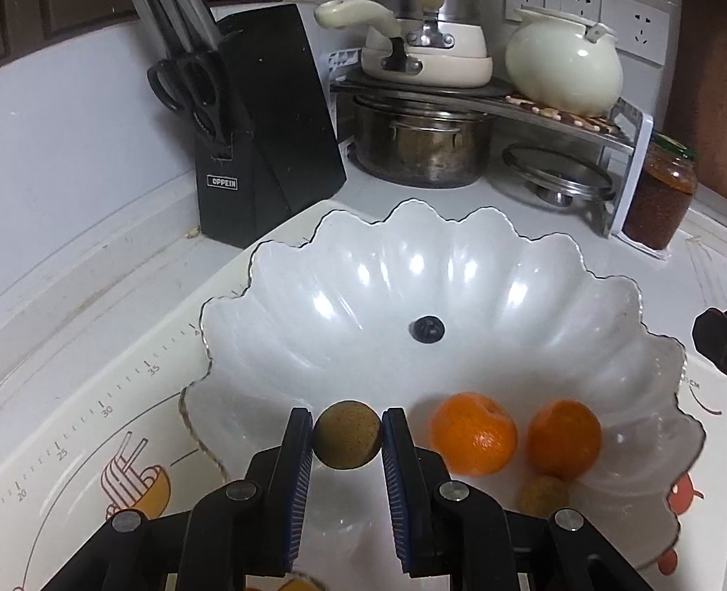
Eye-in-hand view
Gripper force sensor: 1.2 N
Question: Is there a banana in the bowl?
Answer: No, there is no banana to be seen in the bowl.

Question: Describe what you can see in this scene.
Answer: A dark two-fingered gripper holds a small round brownish fruit over a large white bowl with a wavy rim. The bowl also holds two orange fruits, another small brown round item and a small dark berry-like one. Behind it on the counter are a knife block, a rack with pots on and under it, and a jar.

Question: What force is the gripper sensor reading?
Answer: 1.2 N

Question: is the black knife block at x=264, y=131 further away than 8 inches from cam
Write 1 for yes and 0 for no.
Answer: 1

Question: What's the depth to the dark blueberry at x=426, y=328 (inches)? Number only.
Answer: 10.3

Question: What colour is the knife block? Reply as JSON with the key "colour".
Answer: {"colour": "black"}

